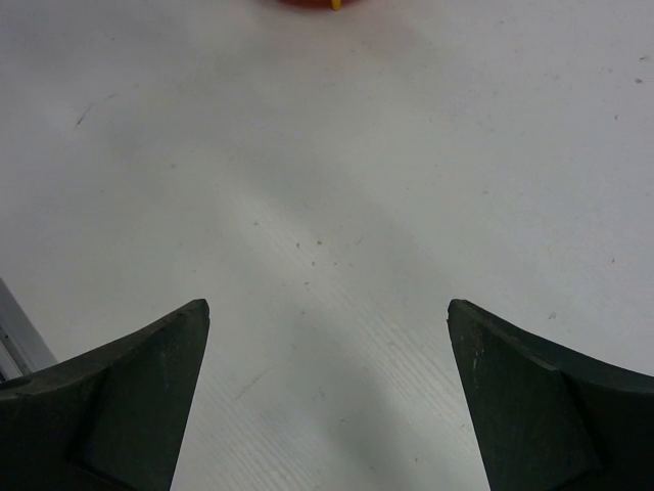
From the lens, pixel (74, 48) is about 36 cm away.
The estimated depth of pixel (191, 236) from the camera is 30 cm.
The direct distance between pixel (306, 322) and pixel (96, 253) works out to 16 cm.
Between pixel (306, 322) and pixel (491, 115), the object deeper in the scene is pixel (491, 115).
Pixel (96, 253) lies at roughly 29 cm from the camera.
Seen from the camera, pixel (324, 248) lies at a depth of 29 cm.
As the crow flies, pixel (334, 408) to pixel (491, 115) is 26 cm.
